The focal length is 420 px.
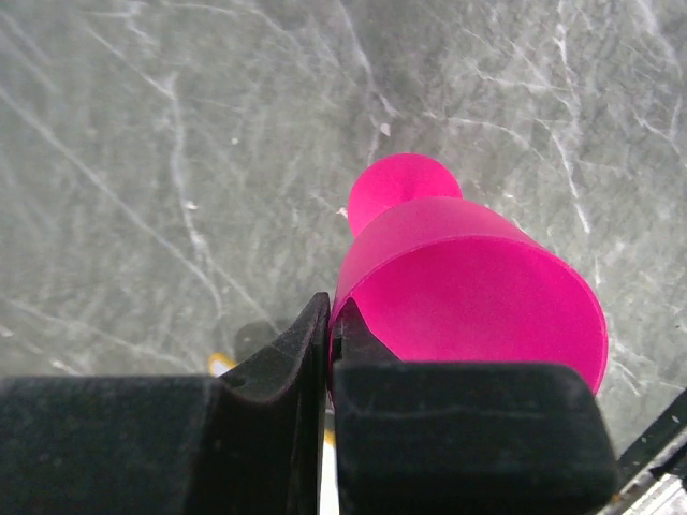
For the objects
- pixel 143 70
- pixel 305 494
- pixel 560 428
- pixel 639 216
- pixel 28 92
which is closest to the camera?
pixel 560 428

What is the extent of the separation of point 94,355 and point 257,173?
11.55 inches

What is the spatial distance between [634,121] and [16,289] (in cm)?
62.0

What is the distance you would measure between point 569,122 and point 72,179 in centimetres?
45.3

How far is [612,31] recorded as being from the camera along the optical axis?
0.953 ft

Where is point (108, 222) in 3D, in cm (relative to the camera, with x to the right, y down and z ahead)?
(-24.3, -3.2, 42.0)

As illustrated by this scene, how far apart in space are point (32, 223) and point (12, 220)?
0.026 meters

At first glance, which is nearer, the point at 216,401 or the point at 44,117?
the point at 216,401

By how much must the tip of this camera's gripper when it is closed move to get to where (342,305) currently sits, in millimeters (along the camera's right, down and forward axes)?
(1, -2, -28)

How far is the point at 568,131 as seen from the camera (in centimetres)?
31.2

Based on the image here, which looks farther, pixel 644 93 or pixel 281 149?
pixel 281 149

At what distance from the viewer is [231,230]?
393mm

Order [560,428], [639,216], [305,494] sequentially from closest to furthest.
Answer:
[560,428] < [305,494] < [639,216]

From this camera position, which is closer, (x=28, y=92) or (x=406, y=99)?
(x=406, y=99)

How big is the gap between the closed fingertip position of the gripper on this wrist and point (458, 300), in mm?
56

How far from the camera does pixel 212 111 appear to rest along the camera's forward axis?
0.367 m

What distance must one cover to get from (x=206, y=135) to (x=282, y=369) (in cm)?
33.9

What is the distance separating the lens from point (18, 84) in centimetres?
40.2

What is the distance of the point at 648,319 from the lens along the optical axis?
0.334 metres

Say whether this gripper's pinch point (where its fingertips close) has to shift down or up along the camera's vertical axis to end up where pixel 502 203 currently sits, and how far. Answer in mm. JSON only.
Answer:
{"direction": "up", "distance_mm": 58}

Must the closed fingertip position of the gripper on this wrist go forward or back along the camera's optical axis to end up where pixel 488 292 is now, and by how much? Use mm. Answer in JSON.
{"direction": "forward", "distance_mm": 22}

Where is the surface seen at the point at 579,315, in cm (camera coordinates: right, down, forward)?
(7.6, 2.1, 14.1)

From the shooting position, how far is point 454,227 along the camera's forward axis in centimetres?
12.5

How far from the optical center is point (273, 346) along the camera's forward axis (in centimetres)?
9.6

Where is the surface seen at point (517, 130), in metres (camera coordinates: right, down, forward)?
(0.126, -0.094, 0.319)

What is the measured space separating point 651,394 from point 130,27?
543 millimetres

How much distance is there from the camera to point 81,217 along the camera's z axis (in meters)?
0.426
